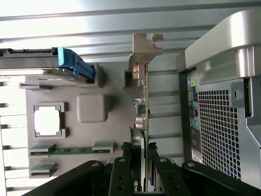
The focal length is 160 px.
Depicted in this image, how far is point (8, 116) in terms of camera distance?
30.1 cm

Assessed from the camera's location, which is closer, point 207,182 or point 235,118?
point 207,182

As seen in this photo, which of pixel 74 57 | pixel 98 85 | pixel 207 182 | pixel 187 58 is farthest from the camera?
pixel 98 85

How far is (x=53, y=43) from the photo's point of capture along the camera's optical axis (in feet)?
0.985

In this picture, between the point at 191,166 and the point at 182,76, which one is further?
the point at 182,76

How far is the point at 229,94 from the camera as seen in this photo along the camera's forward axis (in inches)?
6.74

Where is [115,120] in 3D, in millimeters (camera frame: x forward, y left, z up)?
(298, 28, -38)

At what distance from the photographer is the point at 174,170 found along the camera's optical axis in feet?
0.293

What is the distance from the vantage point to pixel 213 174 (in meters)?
0.086

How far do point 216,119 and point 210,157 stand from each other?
0.195 ft

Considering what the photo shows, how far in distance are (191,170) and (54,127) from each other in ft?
0.826

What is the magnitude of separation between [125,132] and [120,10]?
0.744ft

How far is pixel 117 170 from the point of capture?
90 millimetres

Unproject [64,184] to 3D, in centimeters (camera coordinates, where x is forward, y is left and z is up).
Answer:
(7.7, 3.2, -4.1)

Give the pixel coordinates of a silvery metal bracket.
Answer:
(144,45)

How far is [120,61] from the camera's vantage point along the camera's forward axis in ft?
0.988

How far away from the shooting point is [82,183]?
0.085m

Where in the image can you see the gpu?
(143, 98)

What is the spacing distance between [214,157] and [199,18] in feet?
0.816
